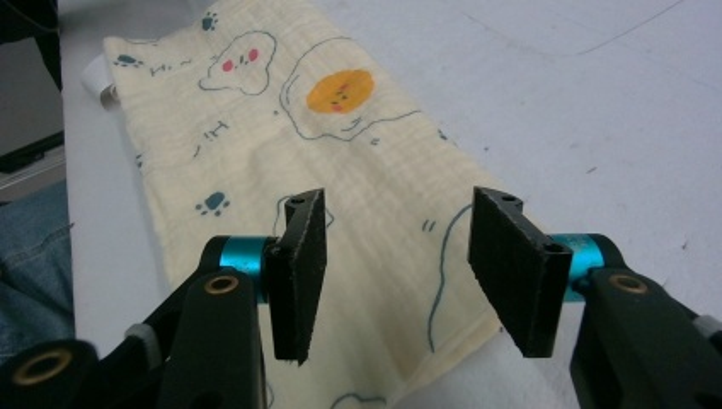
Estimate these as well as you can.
pixel x=670, y=382 to the cloth at x=281, y=128 dist (mm):
188
the cloth at x=281, y=128 depth estimate (mm):
203
deeper object, pixel x=446, y=157 vs pixel x=670, y=382:
pixel x=446, y=157
depth to pixel x=317, y=115 (mm):
188
pixel x=692, y=94 depth value (mm):
168
